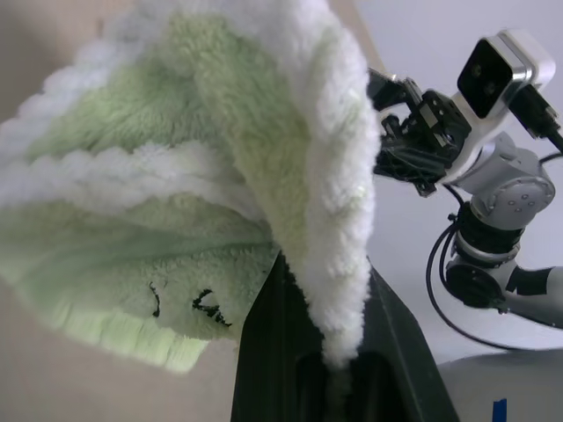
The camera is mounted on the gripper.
<question>Looking at this photo, is the spot at column 230, row 243 or the spot at column 106, row 338 farther from where the picture was taken?</question>
<answer>The spot at column 106, row 338</answer>
<question>Of the spot at column 525, row 66 and the spot at column 512, row 257, which lies nearer to the camera?</question>
<answer>The spot at column 525, row 66</answer>
<question>Camera-to-spot at column 350, row 353 range, in m?</question>
<answer>0.060 m</answer>
